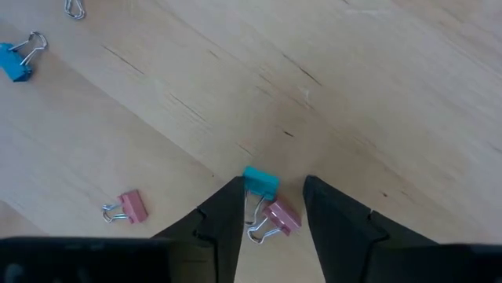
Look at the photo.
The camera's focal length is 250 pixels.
Input: If I jog the gripper right, will it be heading away from the pink binder clip @ 135,213? Answer yes or no.
Output: yes
Input: To get to the small teal binder clip @ 14,64, must the pink binder clip @ 135,213 move right or left in the picture?
Output: left
Input: Down or up in the picture: which way must the small teal binder clip @ 14,64 go to end up at the pink binder clip @ 135,213?
Output: down
